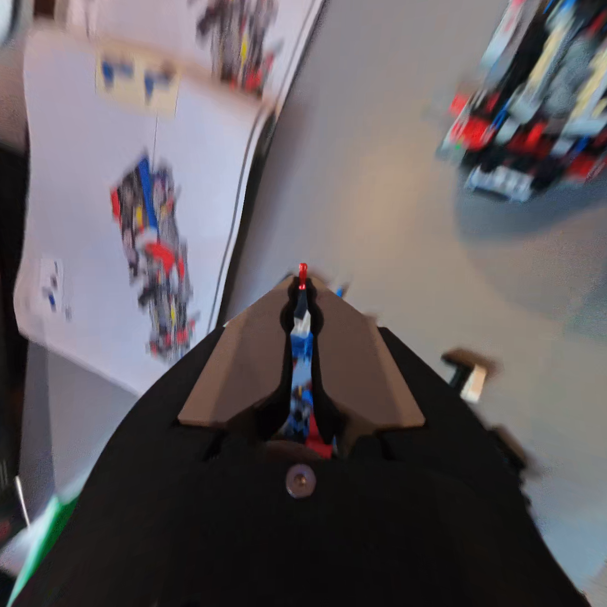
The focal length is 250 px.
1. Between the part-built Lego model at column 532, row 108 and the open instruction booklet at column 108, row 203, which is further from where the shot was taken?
The open instruction booklet.
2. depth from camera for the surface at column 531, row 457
21.2 cm.
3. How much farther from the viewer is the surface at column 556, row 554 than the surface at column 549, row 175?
6.9 cm.
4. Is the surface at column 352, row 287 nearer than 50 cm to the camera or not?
Yes.
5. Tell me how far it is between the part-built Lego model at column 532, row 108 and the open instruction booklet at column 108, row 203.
30.2 cm.
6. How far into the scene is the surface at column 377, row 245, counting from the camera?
20.3 cm.
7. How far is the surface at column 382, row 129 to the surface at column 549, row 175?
10.9 cm.
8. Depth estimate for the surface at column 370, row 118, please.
18.8 cm.
